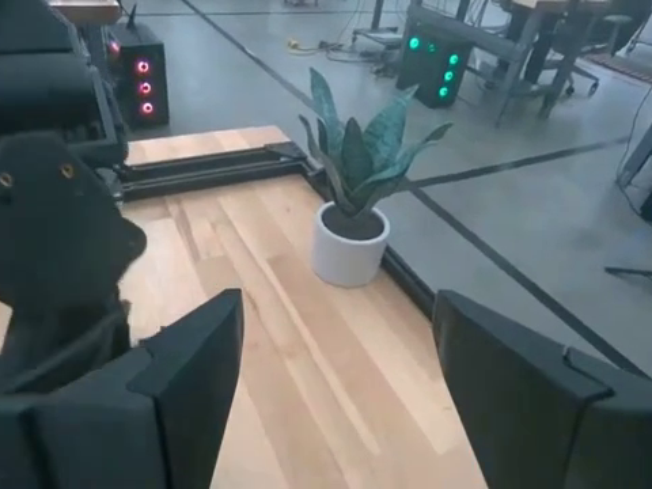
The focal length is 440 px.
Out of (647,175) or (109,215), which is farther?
(647,175)

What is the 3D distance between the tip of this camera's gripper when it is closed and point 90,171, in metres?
0.146

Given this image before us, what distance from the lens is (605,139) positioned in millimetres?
3549

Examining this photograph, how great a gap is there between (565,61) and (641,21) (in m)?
0.670

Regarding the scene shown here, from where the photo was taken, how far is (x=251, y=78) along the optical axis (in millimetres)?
3485

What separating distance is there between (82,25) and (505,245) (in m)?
2.088

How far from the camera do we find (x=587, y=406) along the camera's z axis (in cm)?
5.8

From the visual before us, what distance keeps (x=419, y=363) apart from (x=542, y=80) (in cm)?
390.0

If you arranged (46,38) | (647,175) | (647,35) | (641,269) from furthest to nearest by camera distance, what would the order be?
(647,35), (647,175), (641,269), (46,38)

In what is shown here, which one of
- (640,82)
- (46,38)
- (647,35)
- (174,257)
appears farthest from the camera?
(640,82)

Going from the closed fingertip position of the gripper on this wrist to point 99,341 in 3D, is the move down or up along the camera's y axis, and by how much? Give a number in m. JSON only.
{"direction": "down", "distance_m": 0.031}

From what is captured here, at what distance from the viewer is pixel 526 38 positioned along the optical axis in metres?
3.130

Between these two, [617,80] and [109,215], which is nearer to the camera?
[109,215]

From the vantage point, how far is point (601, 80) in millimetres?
4579

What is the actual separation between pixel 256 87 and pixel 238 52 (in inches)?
35.25

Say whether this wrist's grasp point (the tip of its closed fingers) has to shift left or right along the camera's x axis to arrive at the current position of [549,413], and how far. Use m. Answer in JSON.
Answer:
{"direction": "right", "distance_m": 0.029}

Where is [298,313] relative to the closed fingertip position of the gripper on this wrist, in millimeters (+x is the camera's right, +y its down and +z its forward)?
(-38, 64, 424)

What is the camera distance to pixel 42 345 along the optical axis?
20.4 cm

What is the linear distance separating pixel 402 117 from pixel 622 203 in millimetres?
2841

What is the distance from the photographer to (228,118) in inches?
112.28

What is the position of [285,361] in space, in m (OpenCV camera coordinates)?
(-0.045, 0.127, 0.477)

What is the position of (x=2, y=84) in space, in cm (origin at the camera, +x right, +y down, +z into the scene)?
(-17.2, -8.5, 22.1)

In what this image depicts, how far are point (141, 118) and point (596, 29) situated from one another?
3359 mm

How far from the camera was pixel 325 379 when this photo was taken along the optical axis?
46.8cm

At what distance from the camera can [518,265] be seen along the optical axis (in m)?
2.156

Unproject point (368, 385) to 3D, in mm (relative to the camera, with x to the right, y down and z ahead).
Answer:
(44, 149, 470)

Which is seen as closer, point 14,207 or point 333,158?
point 14,207
